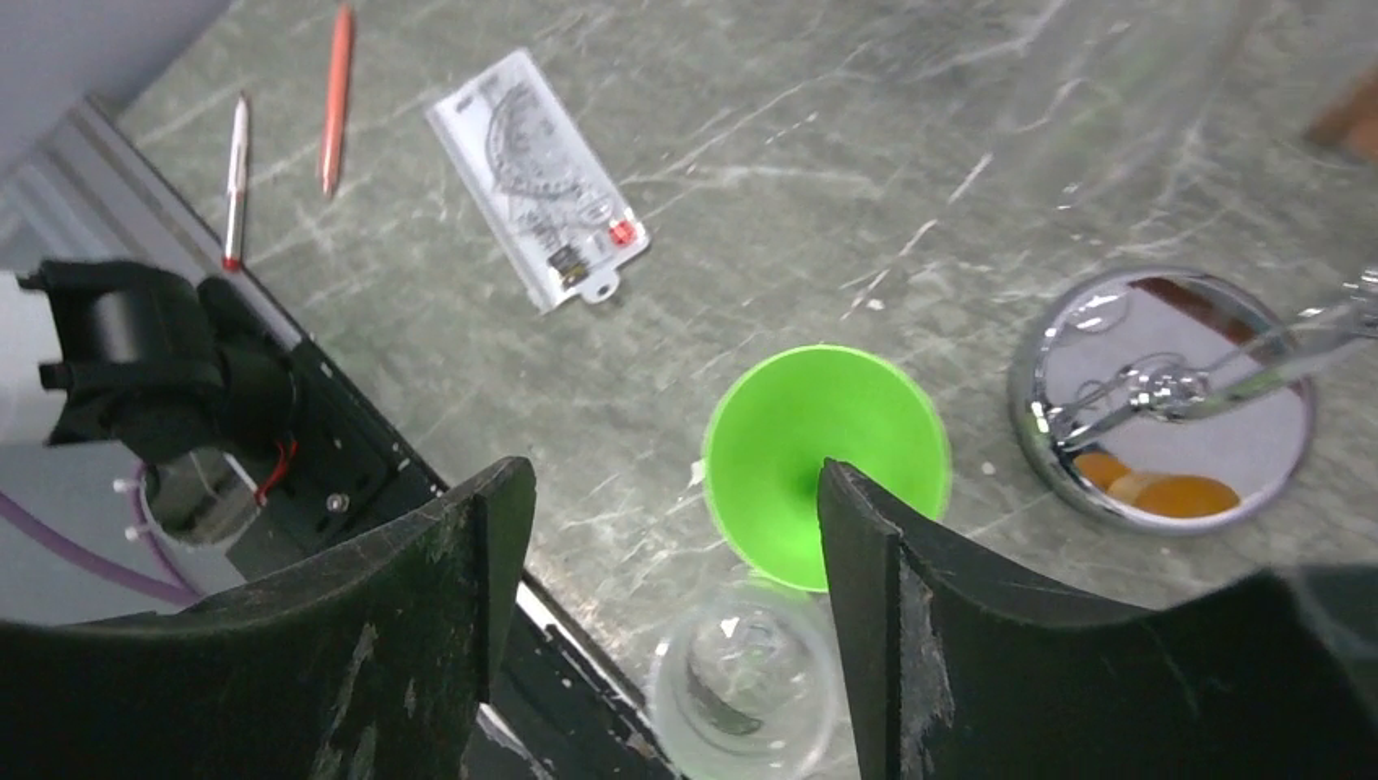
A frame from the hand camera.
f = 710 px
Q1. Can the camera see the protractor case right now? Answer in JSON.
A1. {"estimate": true}

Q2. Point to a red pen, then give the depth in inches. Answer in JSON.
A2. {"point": [333, 98], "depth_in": 19}

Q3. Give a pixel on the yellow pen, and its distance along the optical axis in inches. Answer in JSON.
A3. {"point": null, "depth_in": null}

